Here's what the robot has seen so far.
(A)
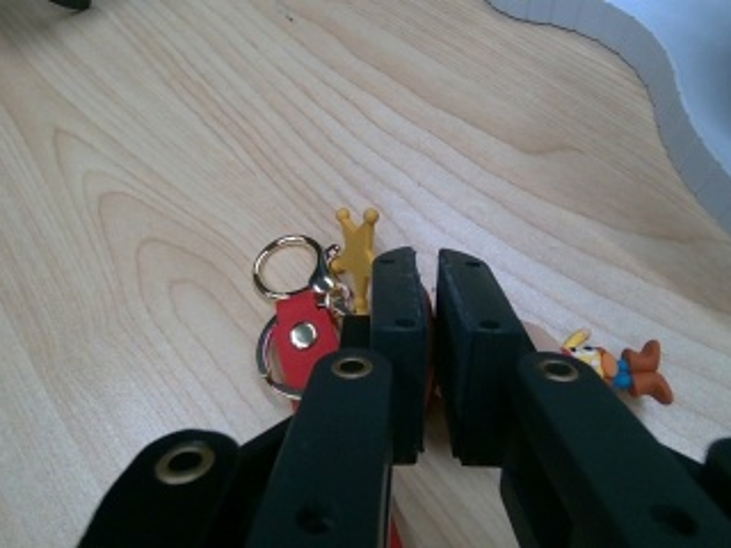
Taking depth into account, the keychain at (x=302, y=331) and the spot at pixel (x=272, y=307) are 17 millimetres apart.
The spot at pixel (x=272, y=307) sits 150 millimetres from the camera.
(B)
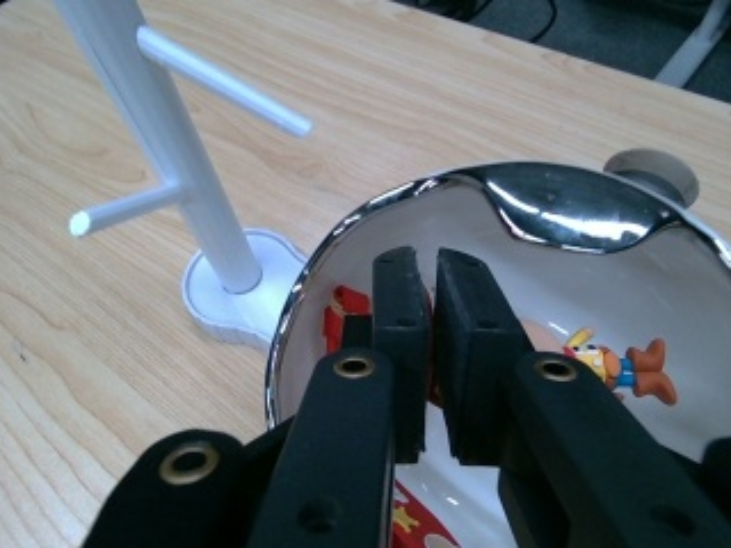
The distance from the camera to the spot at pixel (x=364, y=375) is 71 millimetres.
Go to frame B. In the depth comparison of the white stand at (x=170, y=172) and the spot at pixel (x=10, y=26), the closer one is the white stand at (x=170, y=172).
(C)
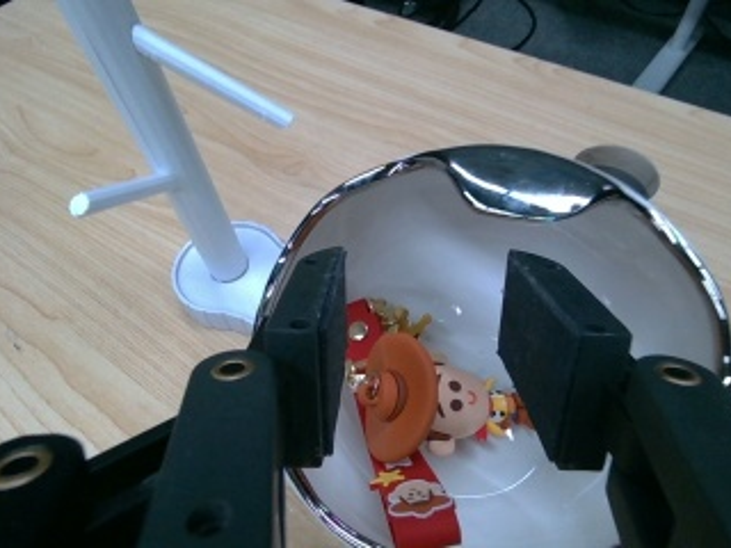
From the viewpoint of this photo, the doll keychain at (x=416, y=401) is 155 millimetres away.
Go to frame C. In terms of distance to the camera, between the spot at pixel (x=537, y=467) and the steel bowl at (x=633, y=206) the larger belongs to the spot at pixel (x=537, y=467).
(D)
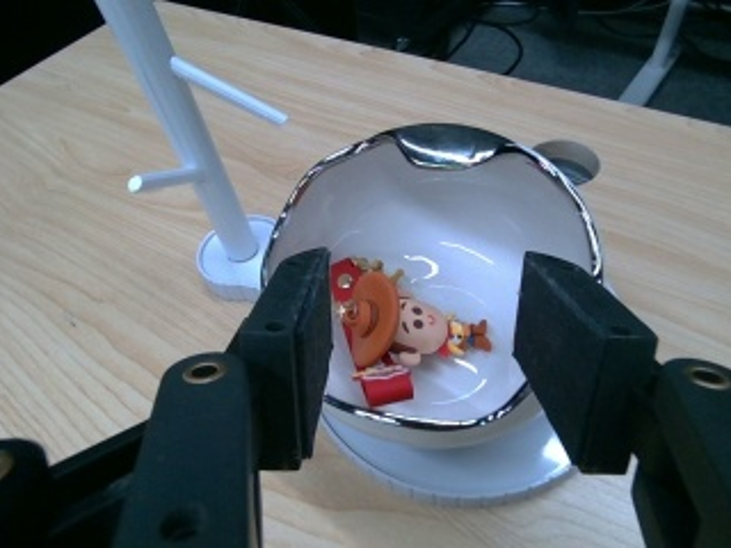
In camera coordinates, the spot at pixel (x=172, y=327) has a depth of 302 millimetres.
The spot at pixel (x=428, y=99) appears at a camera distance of 407 millimetres.
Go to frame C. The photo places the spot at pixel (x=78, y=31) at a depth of 148 millimetres.
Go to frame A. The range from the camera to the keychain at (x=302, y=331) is 138 millimetres.
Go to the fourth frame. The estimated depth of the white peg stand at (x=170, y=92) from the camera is 222 millimetres.
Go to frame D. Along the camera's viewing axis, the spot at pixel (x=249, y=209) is 358 millimetres out.
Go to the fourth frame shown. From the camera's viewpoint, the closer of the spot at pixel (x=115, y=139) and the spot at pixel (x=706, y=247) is the spot at pixel (x=706, y=247).
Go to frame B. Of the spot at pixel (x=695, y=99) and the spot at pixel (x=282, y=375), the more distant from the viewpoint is the spot at pixel (x=695, y=99).
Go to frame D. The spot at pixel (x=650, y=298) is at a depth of 267 millimetres.
